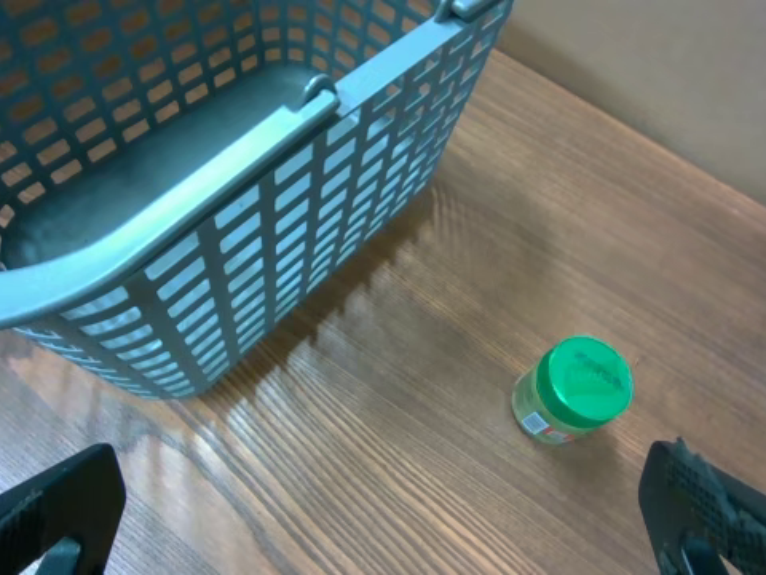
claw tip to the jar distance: 313 mm
